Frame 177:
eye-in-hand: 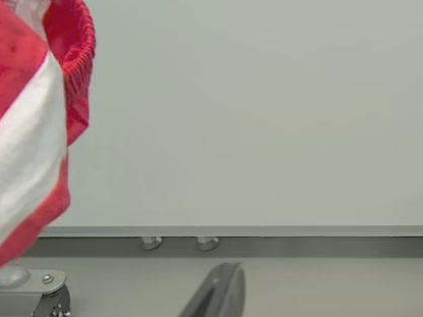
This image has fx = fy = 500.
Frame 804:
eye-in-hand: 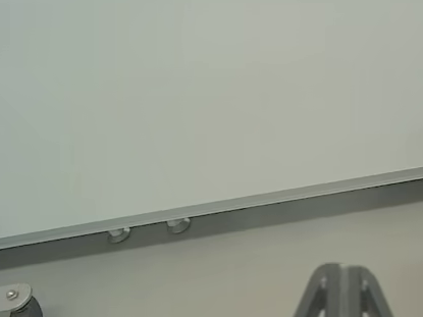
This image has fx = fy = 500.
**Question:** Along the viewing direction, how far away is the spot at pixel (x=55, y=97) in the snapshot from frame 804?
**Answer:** 26.5in.

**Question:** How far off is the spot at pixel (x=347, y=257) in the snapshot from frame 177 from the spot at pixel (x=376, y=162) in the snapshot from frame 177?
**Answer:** 7.5in.

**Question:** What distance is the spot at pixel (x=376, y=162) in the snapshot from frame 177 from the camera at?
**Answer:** 26.4in.

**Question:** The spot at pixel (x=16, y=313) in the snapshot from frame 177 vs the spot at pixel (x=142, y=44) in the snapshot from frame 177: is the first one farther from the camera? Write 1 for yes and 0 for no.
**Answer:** 1

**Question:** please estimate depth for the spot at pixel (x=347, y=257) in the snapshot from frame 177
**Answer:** 30.8in.

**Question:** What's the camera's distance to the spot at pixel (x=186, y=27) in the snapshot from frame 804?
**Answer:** 23.7in.

